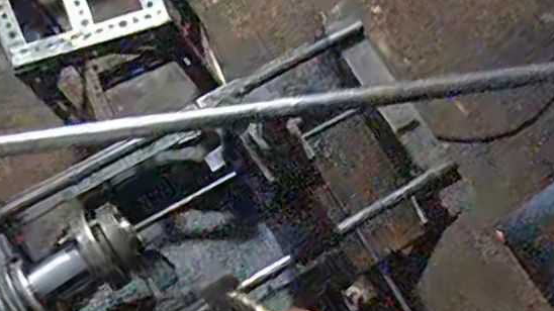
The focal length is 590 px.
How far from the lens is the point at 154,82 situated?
138.1 centimetres

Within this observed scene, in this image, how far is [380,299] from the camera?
2.351ft

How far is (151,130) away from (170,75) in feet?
2.955

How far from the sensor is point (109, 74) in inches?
53.95

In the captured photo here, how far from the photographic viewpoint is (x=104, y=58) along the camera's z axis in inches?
53.33

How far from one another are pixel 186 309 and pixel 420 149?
1.058 ft

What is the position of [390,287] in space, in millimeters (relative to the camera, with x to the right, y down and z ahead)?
(137, 158, 712)

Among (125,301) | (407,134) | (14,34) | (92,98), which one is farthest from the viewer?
(92,98)

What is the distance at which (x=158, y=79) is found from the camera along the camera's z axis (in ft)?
4.486

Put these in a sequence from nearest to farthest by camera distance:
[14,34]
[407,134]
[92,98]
[407,134] < [14,34] < [92,98]

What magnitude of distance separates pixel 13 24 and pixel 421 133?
2.040 feet

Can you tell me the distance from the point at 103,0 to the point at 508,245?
729 mm

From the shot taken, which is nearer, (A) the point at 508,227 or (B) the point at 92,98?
(A) the point at 508,227

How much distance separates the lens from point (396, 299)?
0.714 m

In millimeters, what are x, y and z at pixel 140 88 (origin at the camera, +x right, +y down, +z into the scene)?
(-319, -156, 1382)

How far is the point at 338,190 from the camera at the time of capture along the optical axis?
2.402ft

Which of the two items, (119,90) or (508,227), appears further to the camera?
(119,90)

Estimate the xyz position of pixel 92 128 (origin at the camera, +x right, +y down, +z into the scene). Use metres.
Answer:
(-0.152, -0.022, 0.488)

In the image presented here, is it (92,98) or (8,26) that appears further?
(92,98)

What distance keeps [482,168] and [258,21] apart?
37.00 inches

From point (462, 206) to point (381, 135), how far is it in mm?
126

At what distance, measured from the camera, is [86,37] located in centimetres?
87.8

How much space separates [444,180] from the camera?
69.7cm
